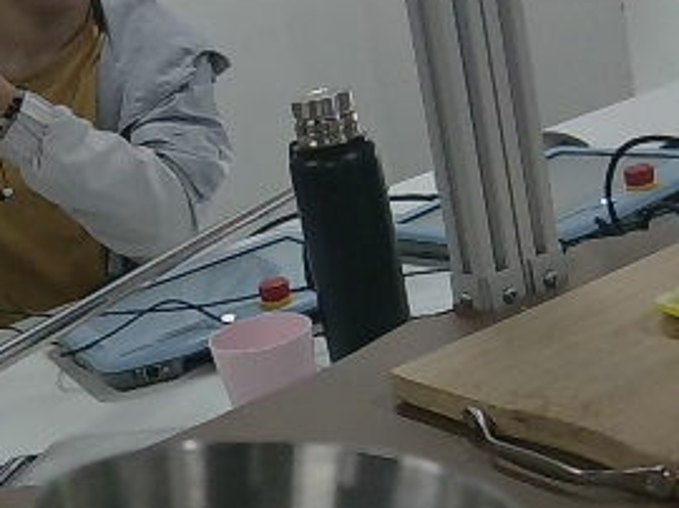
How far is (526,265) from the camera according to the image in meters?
0.725

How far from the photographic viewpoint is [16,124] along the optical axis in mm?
1170

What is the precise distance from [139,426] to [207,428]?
314 mm

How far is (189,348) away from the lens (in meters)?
1.020

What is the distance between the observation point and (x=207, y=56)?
1449 mm

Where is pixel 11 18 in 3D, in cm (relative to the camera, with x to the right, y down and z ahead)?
(-39.0, -28.2, 136.6)

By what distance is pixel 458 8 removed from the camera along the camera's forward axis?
0.681 meters

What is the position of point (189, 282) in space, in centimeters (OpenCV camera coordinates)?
(-15.2, 2.9, 118.6)

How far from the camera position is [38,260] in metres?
1.448

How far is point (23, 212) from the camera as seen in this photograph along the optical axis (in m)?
1.425

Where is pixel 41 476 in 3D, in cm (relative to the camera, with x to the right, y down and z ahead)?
(-20.0, 15.1, 76.7)

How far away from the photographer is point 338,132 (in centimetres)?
90.4

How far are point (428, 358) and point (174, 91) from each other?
0.830m

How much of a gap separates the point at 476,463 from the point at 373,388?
11.8 centimetres

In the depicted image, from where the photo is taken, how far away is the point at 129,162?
1.249 meters
